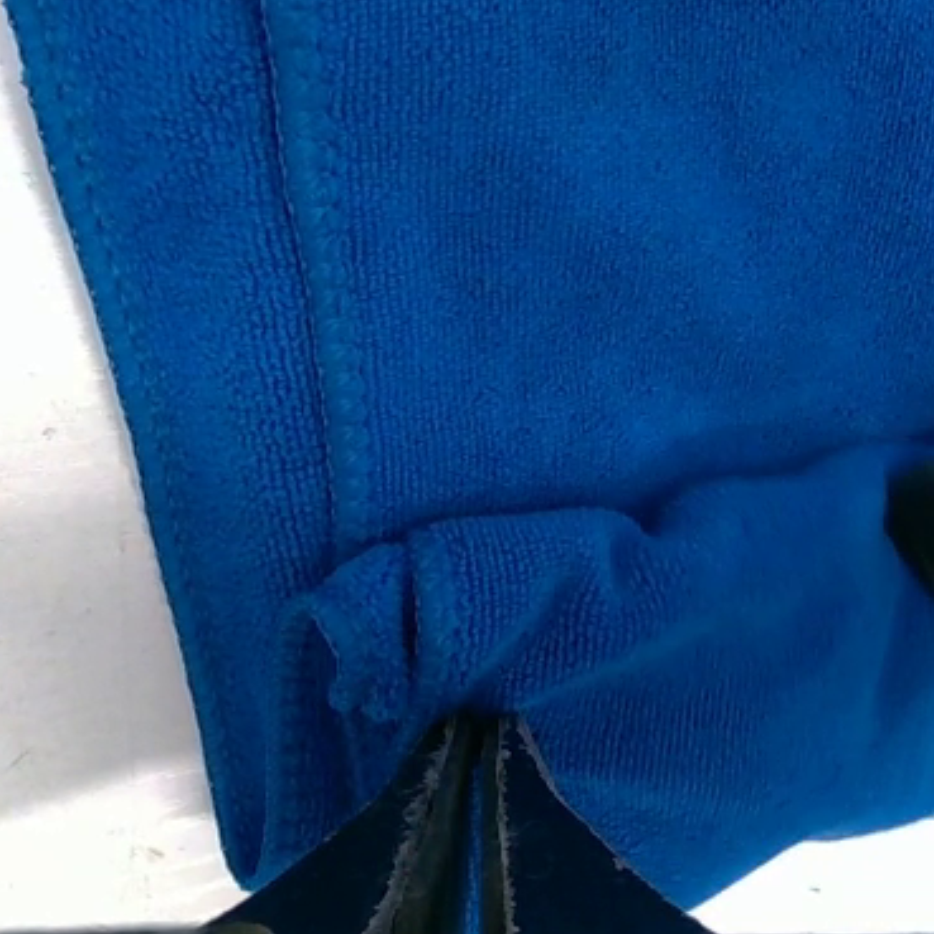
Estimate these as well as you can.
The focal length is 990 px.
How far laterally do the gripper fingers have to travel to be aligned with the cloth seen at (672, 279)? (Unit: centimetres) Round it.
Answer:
Right 3 cm.
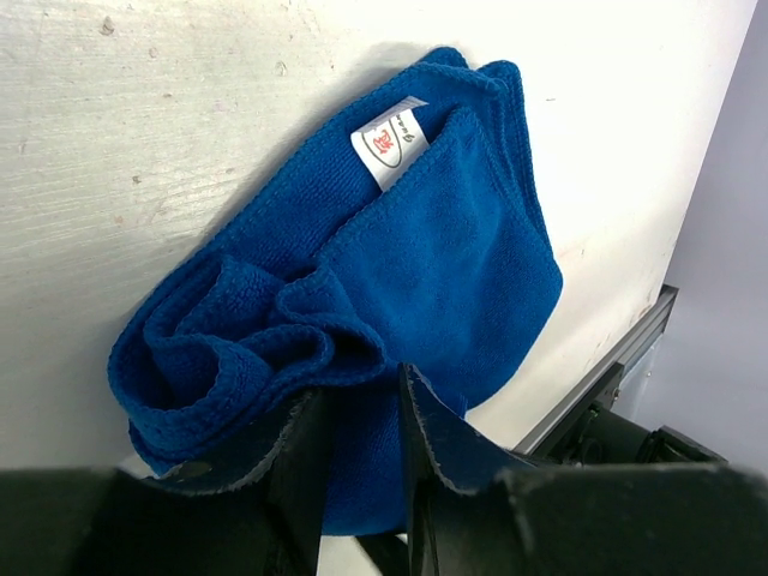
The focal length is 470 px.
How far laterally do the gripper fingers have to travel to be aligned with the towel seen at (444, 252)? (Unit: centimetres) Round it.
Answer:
Right 3 cm.
